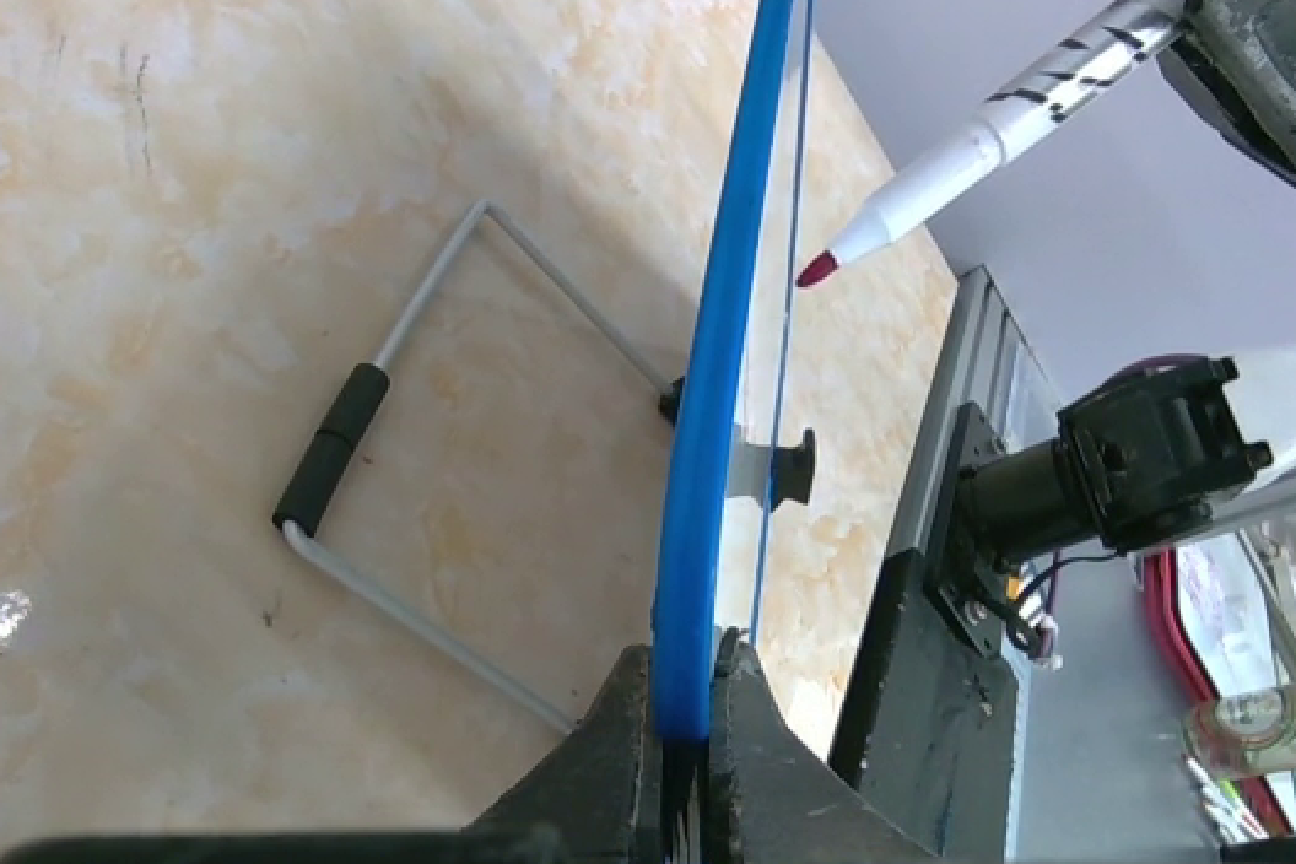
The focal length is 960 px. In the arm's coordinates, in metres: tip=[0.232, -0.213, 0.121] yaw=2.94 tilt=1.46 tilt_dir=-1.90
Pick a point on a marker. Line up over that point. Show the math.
Marker: at (1137, 28)
Where the gripper would land: (323, 802)
Offset right in the picture: about 0.003 m
Offset up in the picture: about 0.076 m
Picture right, in the arm's axes = (cos(yaw), sin(yaw)) = (cos(2.94), sin(2.94)) = (-0.980, 0.200)
Picture up, in the arm's axes = (-sin(yaw), cos(yaw)) = (-0.200, -0.980)
Move = offset right * picture right + offset up * picture up = 0.003 * (-0.980, 0.200) + 0.076 * (-0.200, -0.980) = (-0.018, -0.074) m
New position = tip + move = (0.232, -0.213) + (-0.018, -0.074) = (0.214, -0.287) m
Length of the move = sqrt((-0.018)^2 + (-0.074)^2) = 0.076 m
Lined up to begin with (within 0.02 m)? 0.076 >= 0.02, so no
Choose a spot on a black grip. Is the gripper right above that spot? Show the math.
Black grip: at (352, 413)
Where the gripper would land: (323, 802)
Offset right in the picture: about -0.016 m (as if seen from straight overhead; perspective puts the point's pixel right of the landing spot)
Offset up in the picture: about 0.099 m
Picture right, in the arm's axes = (cos(yaw), sin(yaw)) = (cos(2.94), sin(2.94)) = (-0.980, 0.200)
Picture up, in the arm's axes = (-sin(yaw), cos(yaw)) = (-0.200, -0.980)
Move = offset right * picture right + offset up * picture up = -0.016 * (-0.980, 0.200) + 0.099 * (-0.200, -0.980) = (-0.004, -0.100) m
New position = tip + move = (0.232, -0.213) + (-0.004, -0.100) = (0.228, -0.313) m
Length of the move = sqrt((-0.004)^2 + (-0.100)^2) = 0.100 m
Lined up (within 0.02 m)? 0.100 >= 0.02, so no
